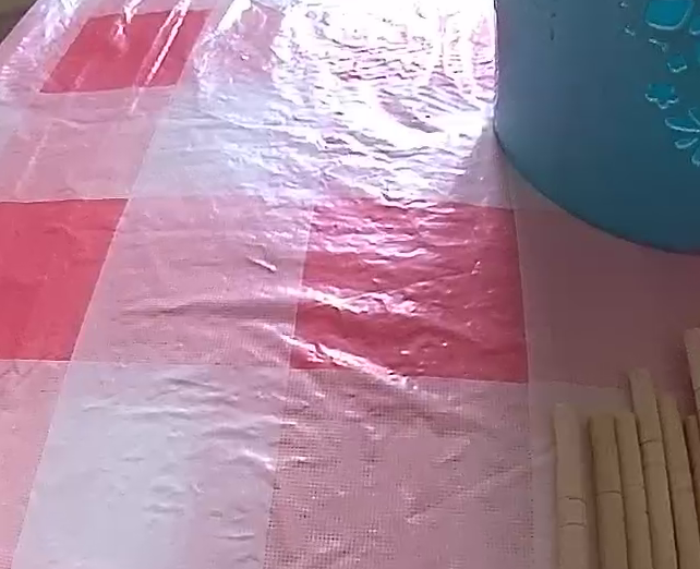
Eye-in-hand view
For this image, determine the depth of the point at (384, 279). 6.5 inches.
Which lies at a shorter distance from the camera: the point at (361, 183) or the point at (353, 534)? The point at (353, 534).
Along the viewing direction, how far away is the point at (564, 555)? 4.8 inches.
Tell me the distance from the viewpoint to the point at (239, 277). 6.6 inches.
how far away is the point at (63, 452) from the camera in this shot 5.4 inches.
